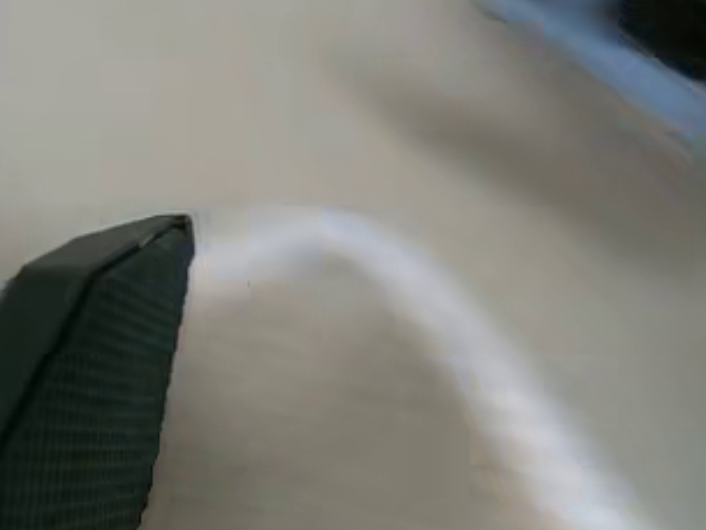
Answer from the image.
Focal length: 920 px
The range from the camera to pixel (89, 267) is 0.079 meters.
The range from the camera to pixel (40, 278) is 0.078 meters.
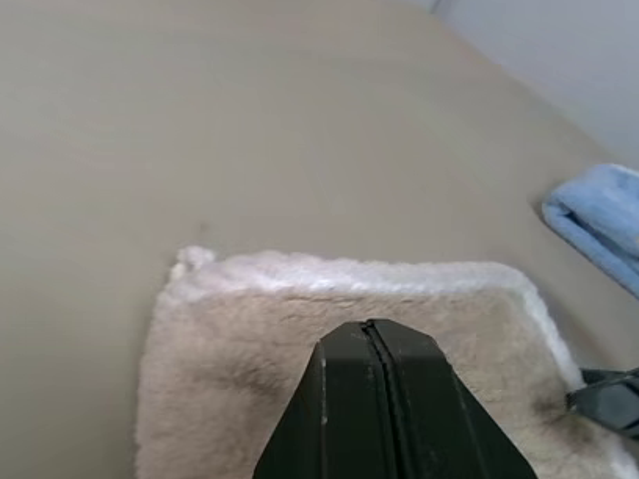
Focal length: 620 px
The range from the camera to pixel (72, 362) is 0.166 meters.
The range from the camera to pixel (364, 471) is 0.060 meters.
